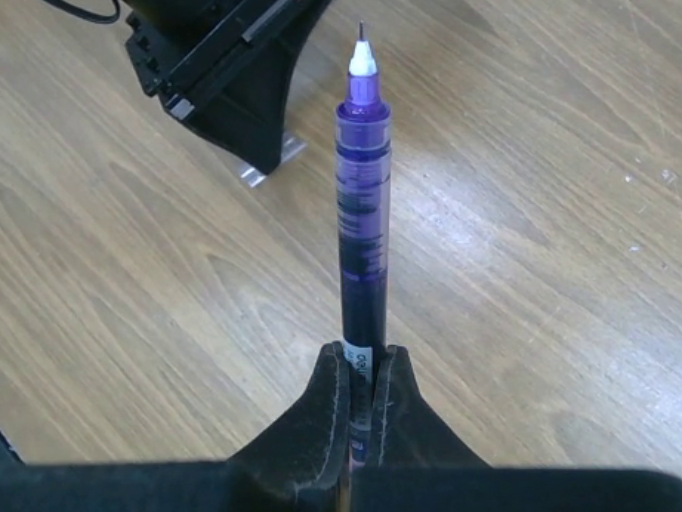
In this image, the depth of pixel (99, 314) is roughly 387 mm.
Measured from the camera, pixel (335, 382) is 116 mm away.
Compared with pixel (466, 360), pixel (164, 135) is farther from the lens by 83 mm.
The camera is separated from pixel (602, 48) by 312 mm.
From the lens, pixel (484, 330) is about 309 mm away.
